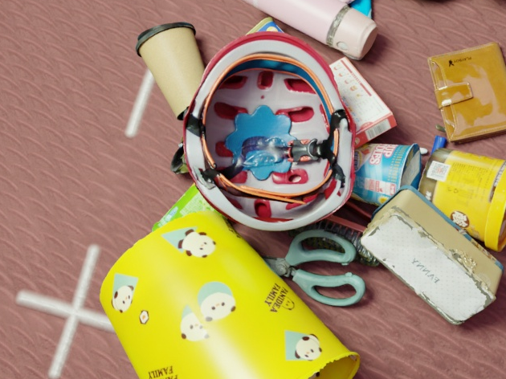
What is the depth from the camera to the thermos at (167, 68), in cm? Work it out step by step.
Edges: (142, 32), (188, 106)
Actual size across the view: about 12.9 cm
Size in the image = sqrt((188 - 142)^2 + (106 - 32)^2) = 87 px
Focal length: about 740 px
Distance = focal length * actual size / size in the image = 740 * 12.9 / 87 = 109.7 cm
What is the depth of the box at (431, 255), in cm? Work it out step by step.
Edges: (378, 208), (489, 304)
Actual size across the view: about 18.1 cm
Size in the image = sqrt((489 - 378)^2 + (304 - 208)^2) = 147 px
Distance = focal length * actual size / size in the image = 740 * 18.1 / 147 = 91.1 cm
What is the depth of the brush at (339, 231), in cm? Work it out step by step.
Edges: (288, 233), (373, 256)
Actual size across the view: about 11.7 cm
Size in the image = sqrt((373 - 288)^2 + (256 - 233)^2) = 88 px
Distance = focal length * actual size / size in the image = 740 * 11.7 / 88 = 98.4 cm
